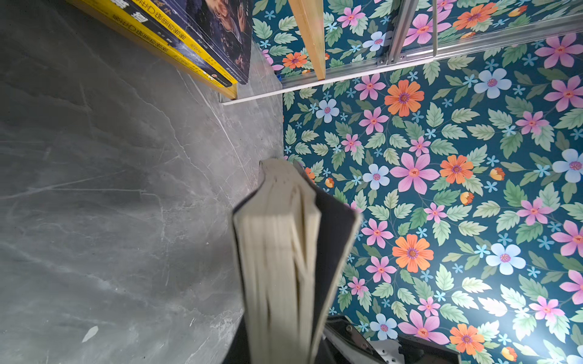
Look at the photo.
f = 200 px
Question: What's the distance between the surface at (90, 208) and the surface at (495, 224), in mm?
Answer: 958 millimeters

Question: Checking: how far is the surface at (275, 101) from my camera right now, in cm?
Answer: 72.6 centimeters

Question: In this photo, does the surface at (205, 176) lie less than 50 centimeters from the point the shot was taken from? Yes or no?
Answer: yes

